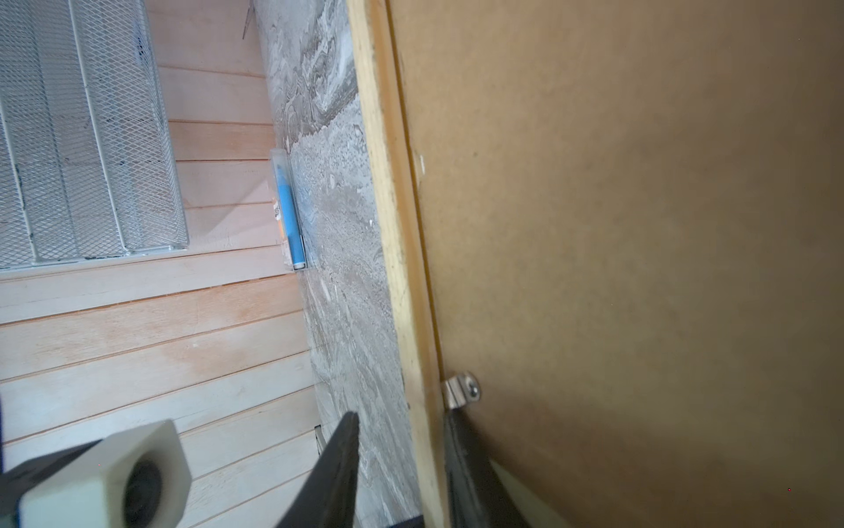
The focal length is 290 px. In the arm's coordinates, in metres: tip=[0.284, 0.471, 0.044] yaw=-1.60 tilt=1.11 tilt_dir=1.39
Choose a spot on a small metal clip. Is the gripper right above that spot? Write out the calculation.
Small metal clip: at (461, 389)
Spot straight below the gripper: (412, 421)
Offset right in the image: about 0.011 m
Offset up in the image: about 0.017 m
Image right, in the arm's axes = (cos(yaw), sin(yaw)) = (cos(-1.60), sin(-1.60)) = (-0.029, -1.000)
Image up, in the arm's axes = (-sin(yaw), cos(yaw)) = (1.000, -0.029)
Move = offset right * image right + offset up * image up = 0.011 * (-0.029, -1.000) + 0.017 * (1.000, -0.029) = (0.017, -0.011) m
Goal = tip + move = (0.284, 0.471) + (0.017, -0.011) = (0.301, 0.460) m
Distance to move = sqrt(0.017^2 + (-0.011)^2) = 0.02025 m
Lined up (within 0.02 m)? 0.02025 >= 0.02, so no
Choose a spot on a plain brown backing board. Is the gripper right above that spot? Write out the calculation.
Plain brown backing board: at (625, 141)
Spot straight below the gripper: (412, 421)
Offset right in the image: about 0.039 m
Offset up in the image: about 0.079 m
Image right, in the arm's axes = (cos(yaw), sin(yaw)) = (cos(-1.60), sin(-1.60)) = (-0.029, -1.000)
Image up, in the arm's axes = (-sin(yaw), cos(yaw)) = (1.000, -0.029)
Move = offset right * image right + offset up * image up = 0.039 * (-0.029, -1.000) + 0.079 * (1.000, -0.029) = (0.078, -0.041) m
Goal = tip + move = (0.284, 0.471) + (0.078, -0.041) = (0.362, 0.430) m
Distance to move = sqrt(0.078^2 + (-0.041)^2) = 0.088 m
Lined up (within 0.02 m)? 0.088 >= 0.02, so no
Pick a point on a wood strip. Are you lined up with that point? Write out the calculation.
Wood strip: at (385, 108)
Spot straight below the gripper: (412, 421)
Offset right in the image: about -0.020 m
Offset up in the image: about 0.089 m
Image right, in the arm's axes = (cos(yaw), sin(yaw)) = (cos(-1.60), sin(-1.60)) = (-0.029, -1.000)
Image up, in the arm's axes = (-sin(yaw), cos(yaw)) = (1.000, -0.029)
Move = offset right * image right + offset up * image up = -0.020 * (-0.029, -1.000) + 0.089 * (1.000, -0.029) = (0.090, 0.017) m
Goal = tip + move = (0.284, 0.471) + (0.090, 0.017) = (0.374, 0.488) m
Distance to move = sqrt(0.090^2 + 0.017^2) = 0.092 m
Lined up (within 0.02 m)? 0.092 >= 0.02, so no
